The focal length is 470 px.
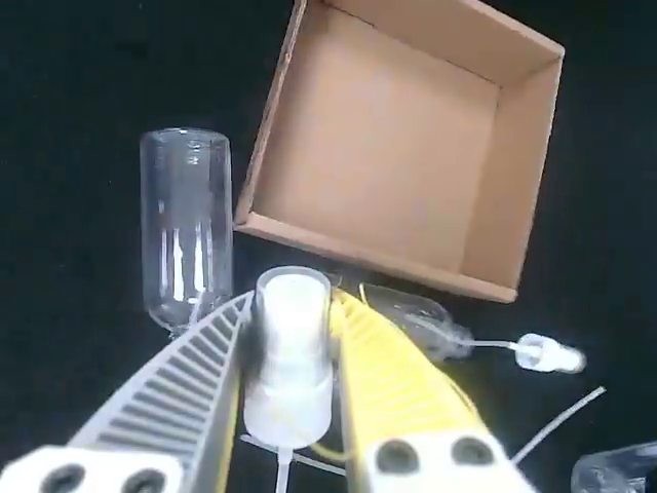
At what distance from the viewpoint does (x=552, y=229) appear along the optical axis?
33.1 centimetres

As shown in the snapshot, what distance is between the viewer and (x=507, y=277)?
0.28 meters

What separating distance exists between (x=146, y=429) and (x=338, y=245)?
0.558 ft

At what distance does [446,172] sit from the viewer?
1.025 ft

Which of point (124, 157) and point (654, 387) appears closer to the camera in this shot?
point (124, 157)

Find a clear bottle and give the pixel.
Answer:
(185, 231)

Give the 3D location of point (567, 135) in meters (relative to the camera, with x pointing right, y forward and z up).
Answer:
(0.181, 0.341, 0.078)

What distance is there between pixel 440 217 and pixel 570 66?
0.16 metres

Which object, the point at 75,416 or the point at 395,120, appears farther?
the point at 395,120

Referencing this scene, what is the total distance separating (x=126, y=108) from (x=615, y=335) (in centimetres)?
36.0

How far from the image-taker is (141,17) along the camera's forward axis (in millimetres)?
268

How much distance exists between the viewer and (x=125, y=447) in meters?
0.08

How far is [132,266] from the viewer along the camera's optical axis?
253mm

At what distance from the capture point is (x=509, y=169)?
307 millimetres

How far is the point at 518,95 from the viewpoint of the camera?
313 millimetres

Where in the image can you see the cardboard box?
(411, 257)

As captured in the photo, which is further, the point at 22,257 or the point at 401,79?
the point at 401,79

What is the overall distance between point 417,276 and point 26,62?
241mm

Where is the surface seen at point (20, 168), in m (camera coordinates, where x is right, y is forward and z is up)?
(-0.155, 0.243, 0.038)
